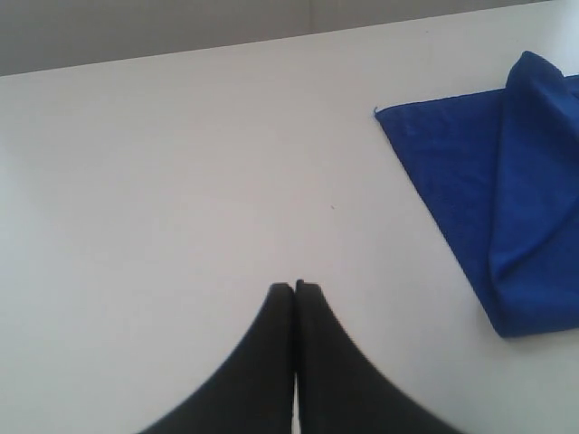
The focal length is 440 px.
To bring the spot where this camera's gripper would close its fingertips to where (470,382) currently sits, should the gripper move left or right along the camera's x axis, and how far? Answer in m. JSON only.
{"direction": "right", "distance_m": 0.127}

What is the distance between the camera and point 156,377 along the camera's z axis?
32.7 cm

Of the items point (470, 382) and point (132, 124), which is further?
point (132, 124)

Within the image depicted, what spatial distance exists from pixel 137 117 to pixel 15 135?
14.1 cm

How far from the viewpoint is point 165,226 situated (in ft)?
1.40

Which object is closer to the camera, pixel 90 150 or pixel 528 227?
pixel 528 227

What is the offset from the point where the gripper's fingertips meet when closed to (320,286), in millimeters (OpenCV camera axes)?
(26, 43, 256)

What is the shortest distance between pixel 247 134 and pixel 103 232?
193 mm

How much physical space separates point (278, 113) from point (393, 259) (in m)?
0.24

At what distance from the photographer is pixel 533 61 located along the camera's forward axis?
52.7 cm

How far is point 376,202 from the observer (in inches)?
17.30

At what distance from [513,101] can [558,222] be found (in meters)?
0.18

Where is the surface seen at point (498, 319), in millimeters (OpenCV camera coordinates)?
(162, 95, 346)

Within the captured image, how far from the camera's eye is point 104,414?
1.018 feet

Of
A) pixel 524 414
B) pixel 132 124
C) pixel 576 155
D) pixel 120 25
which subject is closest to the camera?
pixel 524 414

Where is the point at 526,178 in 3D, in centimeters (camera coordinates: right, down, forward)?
(23.7, -1.8, 44.5)

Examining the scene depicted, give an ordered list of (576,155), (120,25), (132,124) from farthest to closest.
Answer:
(120,25) > (132,124) > (576,155)

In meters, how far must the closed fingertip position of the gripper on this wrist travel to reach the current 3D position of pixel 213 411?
0.06

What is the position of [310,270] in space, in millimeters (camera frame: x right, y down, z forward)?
(20, 64, 386)

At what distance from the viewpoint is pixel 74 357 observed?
0.34m

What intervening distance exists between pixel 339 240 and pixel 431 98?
254 mm

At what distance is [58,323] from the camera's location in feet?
1.18

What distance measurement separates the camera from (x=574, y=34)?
2.123 ft

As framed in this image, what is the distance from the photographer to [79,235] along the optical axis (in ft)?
1.39

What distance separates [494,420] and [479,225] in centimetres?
17.1

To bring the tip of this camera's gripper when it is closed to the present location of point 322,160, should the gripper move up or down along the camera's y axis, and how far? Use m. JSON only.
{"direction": "up", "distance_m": 0.072}

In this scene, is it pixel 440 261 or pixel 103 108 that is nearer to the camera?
pixel 440 261
